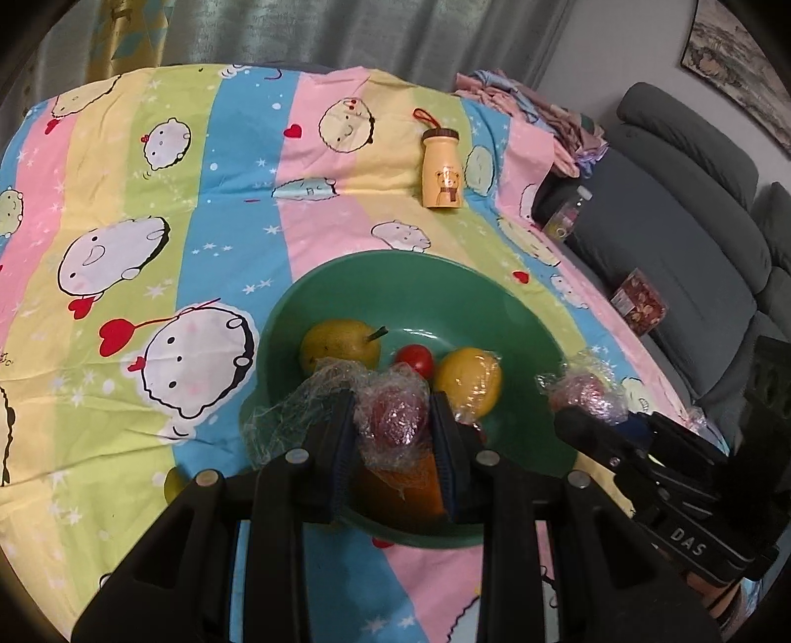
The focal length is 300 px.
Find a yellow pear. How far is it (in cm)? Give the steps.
Location: (339, 344)
Endpoints: (299, 348), (380, 341)
Span in the image = sqrt((380 - 299)^2 + (348 - 341)^2) = 81 px
True span: about 5.3 cm
Depth = focal length * true span / span in the image = 300 * 5.3 / 81 = 19.6 cm
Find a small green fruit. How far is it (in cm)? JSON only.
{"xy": [173, 487], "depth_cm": 12.6}
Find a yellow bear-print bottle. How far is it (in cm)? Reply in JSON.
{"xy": [441, 171], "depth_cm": 44.0}
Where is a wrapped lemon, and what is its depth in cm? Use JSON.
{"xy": [470, 379], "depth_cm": 20.3}
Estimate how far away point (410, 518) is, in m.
0.13
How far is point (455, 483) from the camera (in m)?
0.07
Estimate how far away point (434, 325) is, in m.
0.27
